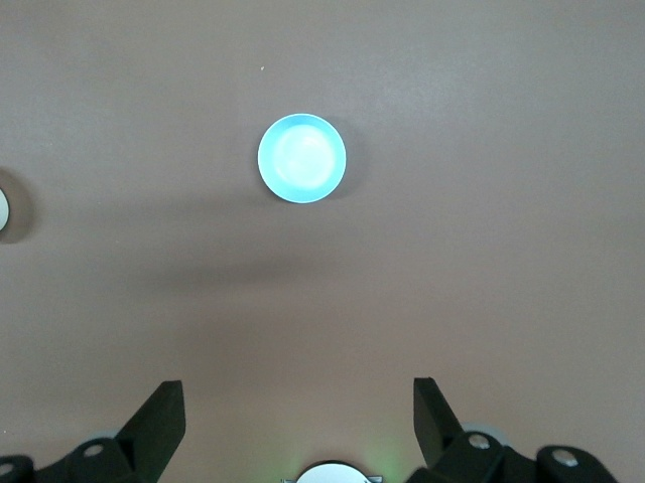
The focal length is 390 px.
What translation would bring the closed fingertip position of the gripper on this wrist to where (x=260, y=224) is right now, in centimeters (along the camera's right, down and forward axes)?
(-8.8, -8.8, 43.6)

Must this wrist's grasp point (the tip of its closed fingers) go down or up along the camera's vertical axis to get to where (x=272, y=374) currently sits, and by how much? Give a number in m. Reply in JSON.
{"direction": "down", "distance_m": 0.166}

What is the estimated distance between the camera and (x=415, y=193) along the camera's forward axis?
581mm

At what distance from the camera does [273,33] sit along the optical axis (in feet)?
1.737

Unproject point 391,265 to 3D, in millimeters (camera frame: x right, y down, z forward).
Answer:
(104, 34, 610)

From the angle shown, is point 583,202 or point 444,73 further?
point 583,202

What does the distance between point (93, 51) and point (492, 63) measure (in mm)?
555

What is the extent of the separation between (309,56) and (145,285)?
43.4cm

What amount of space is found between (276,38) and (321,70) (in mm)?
75

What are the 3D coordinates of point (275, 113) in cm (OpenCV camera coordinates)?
(-7.1, -18.6, 55.7)

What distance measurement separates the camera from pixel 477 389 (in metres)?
0.663

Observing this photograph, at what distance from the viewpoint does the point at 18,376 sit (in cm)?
67.9

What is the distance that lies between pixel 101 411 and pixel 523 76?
87.8 centimetres

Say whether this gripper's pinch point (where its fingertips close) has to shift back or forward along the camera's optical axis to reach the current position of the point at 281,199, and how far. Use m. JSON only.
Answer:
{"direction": "forward", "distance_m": 0.425}

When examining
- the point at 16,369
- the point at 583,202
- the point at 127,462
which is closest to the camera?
the point at 127,462

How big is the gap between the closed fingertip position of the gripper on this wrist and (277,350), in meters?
0.510

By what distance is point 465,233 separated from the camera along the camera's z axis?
0.594 meters

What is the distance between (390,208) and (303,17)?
29.1cm

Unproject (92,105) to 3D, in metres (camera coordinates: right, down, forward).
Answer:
(-0.337, -0.200, 0.559)

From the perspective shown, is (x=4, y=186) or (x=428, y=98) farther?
(x=4, y=186)

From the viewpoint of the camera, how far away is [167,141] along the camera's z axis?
0.570 metres

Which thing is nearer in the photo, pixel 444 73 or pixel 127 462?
pixel 127 462

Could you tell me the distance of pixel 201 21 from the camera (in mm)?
527

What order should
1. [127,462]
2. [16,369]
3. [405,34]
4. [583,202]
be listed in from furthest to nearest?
1. [16,369]
2. [583,202]
3. [405,34]
4. [127,462]

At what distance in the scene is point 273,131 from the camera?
54.1cm

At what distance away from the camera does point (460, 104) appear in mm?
546

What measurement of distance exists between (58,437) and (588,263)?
96.4 cm
